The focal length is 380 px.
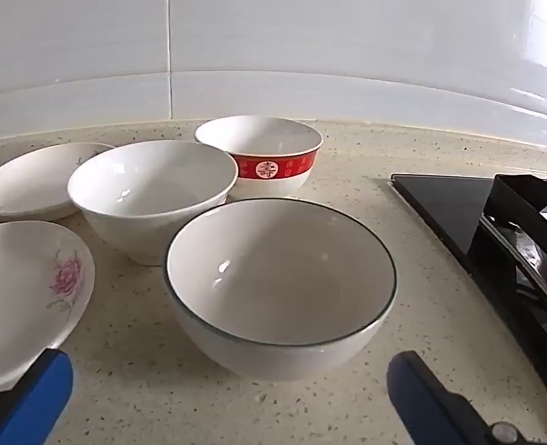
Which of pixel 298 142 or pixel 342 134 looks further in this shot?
pixel 342 134

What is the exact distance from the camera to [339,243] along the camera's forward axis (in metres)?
0.194

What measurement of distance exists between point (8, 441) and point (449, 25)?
0.535 metres

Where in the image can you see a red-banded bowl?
[261, 155]

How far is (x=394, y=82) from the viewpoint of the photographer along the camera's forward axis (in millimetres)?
420

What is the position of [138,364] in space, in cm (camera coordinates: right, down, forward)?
(-6.7, 7.1, 16.8)

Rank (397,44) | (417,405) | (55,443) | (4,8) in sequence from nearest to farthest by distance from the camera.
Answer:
(417,405) → (55,443) → (4,8) → (397,44)

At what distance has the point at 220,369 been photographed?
0.561 ft

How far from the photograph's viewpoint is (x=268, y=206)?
199 millimetres

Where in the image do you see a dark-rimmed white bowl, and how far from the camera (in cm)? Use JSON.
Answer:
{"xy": [279, 286], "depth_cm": 20.0}

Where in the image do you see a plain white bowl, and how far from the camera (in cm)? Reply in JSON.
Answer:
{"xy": [155, 198], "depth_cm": 26.3}

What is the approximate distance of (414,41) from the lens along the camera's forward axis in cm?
39.6

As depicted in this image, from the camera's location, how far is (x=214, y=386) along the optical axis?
163 mm

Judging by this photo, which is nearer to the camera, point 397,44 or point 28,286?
point 28,286

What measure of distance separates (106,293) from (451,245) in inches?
10.19

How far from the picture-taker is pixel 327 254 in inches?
7.76

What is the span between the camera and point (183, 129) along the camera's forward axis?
1.312 ft

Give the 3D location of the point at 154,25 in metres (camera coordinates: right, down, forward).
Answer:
(-0.118, -0.213, 0.340)

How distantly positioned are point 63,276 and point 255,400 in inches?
5.21

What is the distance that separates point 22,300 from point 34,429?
0.518 feet
